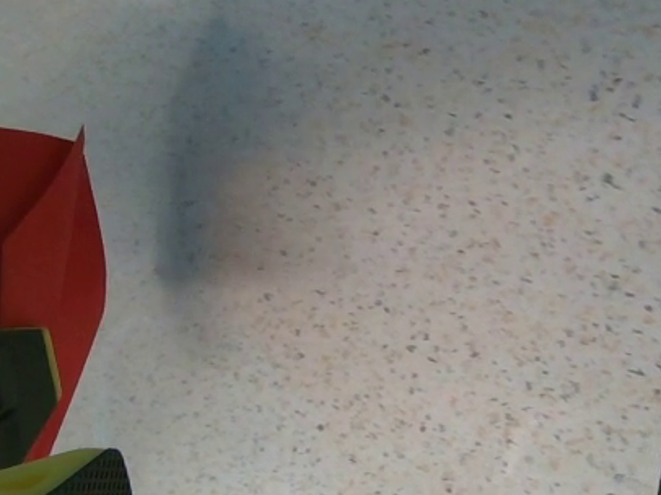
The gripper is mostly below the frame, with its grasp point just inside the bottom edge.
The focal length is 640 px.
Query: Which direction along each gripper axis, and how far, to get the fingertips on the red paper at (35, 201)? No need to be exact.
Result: It's 16 centimetres to the left, 3 centimetres down and 19 centimetres forward.
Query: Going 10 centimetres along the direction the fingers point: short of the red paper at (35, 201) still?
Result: Yes
